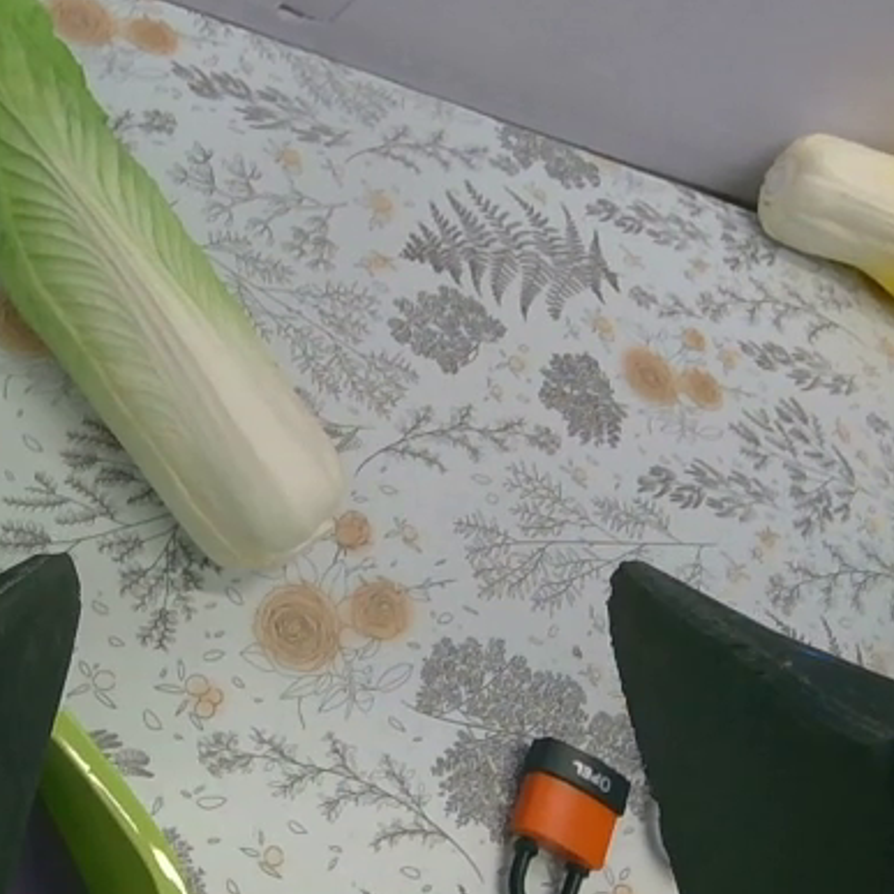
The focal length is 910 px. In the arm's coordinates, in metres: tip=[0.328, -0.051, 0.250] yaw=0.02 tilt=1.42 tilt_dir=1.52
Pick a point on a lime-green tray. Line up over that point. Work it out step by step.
Lime-green tray: at (118, 848)
Spot straight below the gripper: (93, 806)
Gap right in the image ≈ -0.001 m
Gap up in the image ≈ -0.023 m
Image right, in the arm's axes = (cos(yaw), sin(yaw)) = (cos(0.02), sin(0.02)) = (1.000, 0.020)
Image up, in the arm's axes = (-sin(yaw), cos(yaw)) = (-0.020, 1.000)
Move = gap right · image right + gap up · image up = -0.001 · (1.000, 0.020) + (-0.023) · (-0.020, 1.000) = (-0.001, -0.023) m
Target = tip + move = (0.328, -0.051) + (-0.001, -0.023) = (0.327, -0.074) m
Distance to move = √((-0.001)² + (-0.023)²) = 0.023 m
Lined up to begin with (within 0.02 m)? 0.023 ≥ 0.02, so no
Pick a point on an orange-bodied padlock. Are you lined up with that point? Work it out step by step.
Orange-bodied padlock: at (569, 798)
Spot straight below the gripper: (93, 806)
Gap right in the image ≈ 0.192 m
Gap up in the image ≈ 0.014 m
Image right, in the arm's axes = (cos(yaw), sin(yaw)) = (cos(0.02), sin(0.02)) = (1.000, 0.020)
Image up, in the arm's axes = (-sin(yaw), cos(yaw)) = (-0.020, 1.000)
Move = gap right · image right + gap up · image up = 0.192 · (1.000, 0.020) + 0.014 · (-0.020, 1.000) = (0.192, 0.018) m
Target = tip + move = (0.328, -0.051) + (0.192, 0.018) = (0.520, -0.033) m
Distance to move = √(0.192² + 0.018²) = 0.193 m
Lined up (within 0.02 m)? 0.193 ≥ 0.02, so no
